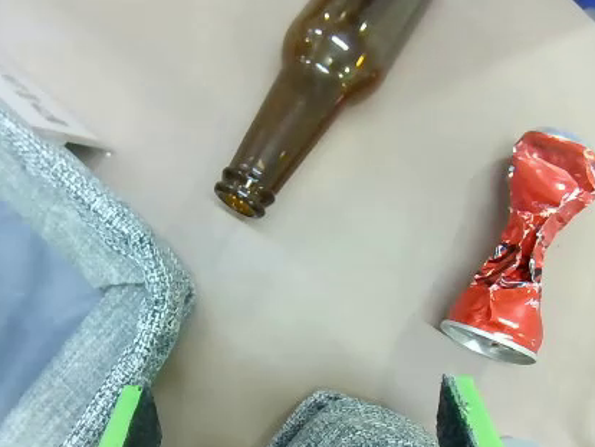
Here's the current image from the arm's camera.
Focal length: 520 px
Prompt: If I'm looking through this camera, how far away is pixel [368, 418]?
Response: 22.8 centimeters.

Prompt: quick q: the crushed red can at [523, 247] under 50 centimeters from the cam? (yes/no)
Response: Yes.

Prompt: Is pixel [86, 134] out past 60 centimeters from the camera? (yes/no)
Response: No.

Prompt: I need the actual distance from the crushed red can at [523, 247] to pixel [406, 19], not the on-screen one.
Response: 13.1 centimeters.

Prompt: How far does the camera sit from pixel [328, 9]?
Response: 24.2 centimeters.

